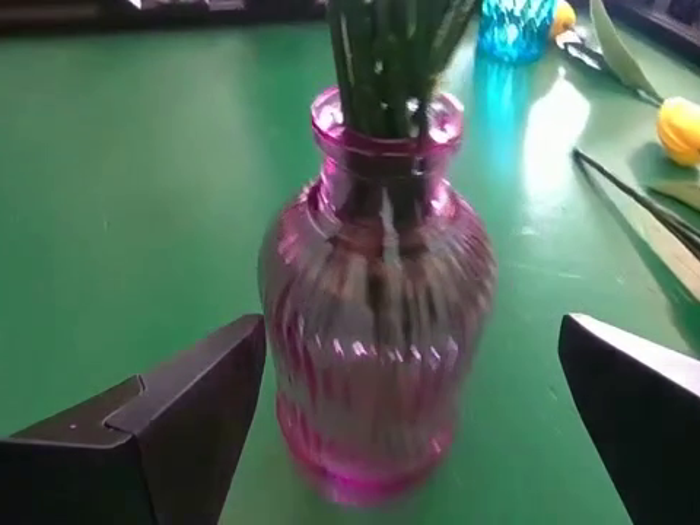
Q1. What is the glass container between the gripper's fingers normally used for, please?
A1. It is normally used for holding cut flowers in water.

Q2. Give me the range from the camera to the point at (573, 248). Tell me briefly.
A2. The point at (573, 248) sits about 9.8 inches away.

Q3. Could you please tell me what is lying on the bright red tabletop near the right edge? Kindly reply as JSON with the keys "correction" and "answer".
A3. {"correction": "The tabletop is green, not bright red.", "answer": "Yellow flowers with long stems are lying near the right edge."}

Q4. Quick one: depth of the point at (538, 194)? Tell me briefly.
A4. Roughly 11.1 inches.

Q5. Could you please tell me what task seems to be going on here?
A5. Arranging flowers in vases

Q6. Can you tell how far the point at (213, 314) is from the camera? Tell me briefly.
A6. Its depth is about 8.6 inches.

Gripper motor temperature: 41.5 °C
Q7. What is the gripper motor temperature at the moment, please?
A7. 41.5 °C

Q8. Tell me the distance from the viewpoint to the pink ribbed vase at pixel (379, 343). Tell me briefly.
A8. It's about 4.2 inches away.

